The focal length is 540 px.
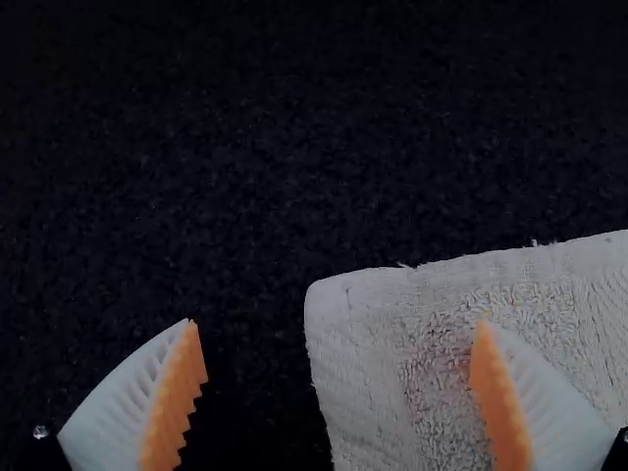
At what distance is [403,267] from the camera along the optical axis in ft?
0.38

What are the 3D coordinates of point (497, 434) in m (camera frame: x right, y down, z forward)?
(0.032, 0.039, 0.101)

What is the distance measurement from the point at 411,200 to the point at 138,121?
0.229 feet

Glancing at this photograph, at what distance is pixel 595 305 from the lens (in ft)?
0.37

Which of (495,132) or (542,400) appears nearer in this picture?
(542,400)

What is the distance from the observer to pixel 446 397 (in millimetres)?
107

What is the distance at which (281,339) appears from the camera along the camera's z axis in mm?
109

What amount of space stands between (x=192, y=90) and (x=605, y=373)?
12.2 cm

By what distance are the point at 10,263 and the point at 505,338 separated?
119mm

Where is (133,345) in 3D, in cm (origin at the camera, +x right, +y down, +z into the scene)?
(-4.5, 2.2, 10.7)

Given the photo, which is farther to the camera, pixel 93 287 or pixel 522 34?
pixel 522 34

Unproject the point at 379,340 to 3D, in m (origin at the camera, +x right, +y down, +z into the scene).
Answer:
(0.008, 0.020, 0.110)

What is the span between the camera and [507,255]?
11.6cm

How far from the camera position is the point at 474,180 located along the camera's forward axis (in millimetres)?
121

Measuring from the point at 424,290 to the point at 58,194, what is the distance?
0.09 m

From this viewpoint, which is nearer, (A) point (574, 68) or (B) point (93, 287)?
(B) point (93, 287)

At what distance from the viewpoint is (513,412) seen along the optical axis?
0.09m

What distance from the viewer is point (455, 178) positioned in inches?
4.77

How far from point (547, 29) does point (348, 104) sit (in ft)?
0.22

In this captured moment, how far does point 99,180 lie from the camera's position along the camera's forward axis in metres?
0.12
